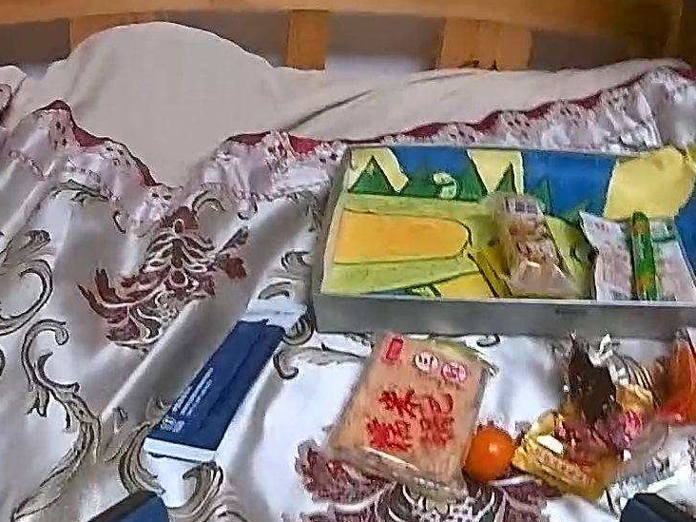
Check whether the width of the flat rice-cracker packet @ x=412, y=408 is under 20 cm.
Yes.
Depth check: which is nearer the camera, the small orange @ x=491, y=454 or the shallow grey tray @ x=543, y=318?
The small orange.
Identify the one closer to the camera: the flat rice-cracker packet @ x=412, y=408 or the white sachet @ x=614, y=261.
The flat rice-cracker packet.
